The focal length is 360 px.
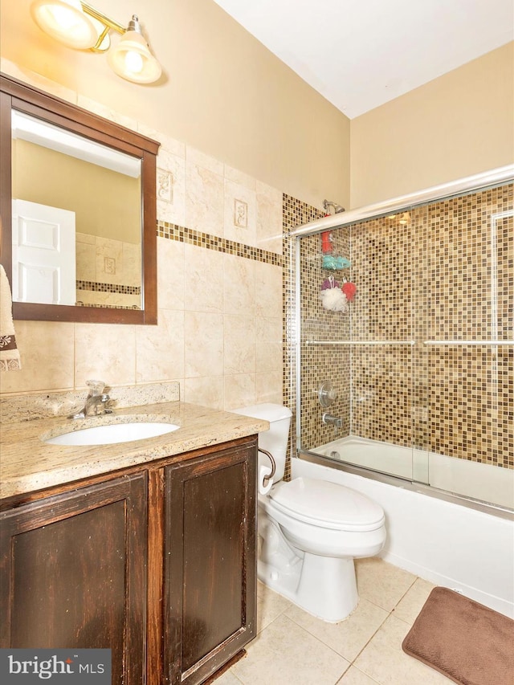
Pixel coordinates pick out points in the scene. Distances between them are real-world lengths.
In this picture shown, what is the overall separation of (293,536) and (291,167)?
6.77 feet

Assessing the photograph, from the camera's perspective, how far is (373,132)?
266cm

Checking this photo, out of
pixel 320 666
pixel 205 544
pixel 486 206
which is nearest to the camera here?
pixel 205 544

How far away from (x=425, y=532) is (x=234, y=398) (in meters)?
1.14

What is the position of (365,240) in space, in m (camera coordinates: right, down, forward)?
(0.71, -0.67, 2.34)

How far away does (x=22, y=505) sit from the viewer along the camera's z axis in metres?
0.73

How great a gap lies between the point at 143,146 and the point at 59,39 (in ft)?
1.32

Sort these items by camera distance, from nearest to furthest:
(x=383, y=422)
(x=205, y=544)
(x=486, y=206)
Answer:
(x=205, y=544)
(x=486, y=206)
(x=383, y=422)

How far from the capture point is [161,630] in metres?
0.97

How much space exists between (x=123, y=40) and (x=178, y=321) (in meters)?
1.07

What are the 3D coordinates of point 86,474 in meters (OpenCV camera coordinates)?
(-0.38, 0.29, 0.80)

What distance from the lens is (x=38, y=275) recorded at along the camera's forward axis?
123 cm

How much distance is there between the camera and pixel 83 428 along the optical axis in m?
1.21

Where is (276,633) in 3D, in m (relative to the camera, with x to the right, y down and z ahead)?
(0.08, 1.15, 1.41)

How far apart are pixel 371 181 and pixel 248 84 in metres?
1.17

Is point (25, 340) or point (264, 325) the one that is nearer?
point (25, 340)

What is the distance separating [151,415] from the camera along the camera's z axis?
52.5 inches

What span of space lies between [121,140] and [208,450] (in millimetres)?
1255

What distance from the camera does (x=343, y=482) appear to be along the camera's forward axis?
2.04 meters

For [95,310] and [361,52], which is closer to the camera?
[95,310]

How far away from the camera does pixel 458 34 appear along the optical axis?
200cm

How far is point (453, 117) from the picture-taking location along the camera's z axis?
7.40ft
